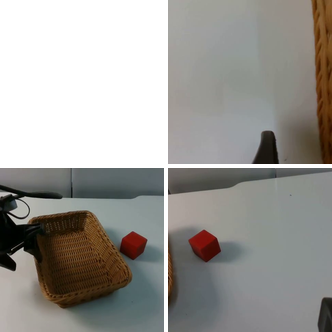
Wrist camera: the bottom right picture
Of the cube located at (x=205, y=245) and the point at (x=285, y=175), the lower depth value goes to the cube located at (x=205, y=245).
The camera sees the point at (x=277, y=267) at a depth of 487 millimetres.
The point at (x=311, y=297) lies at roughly 427 millimetres from the camera.
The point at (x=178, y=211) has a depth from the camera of 677 millimetres.
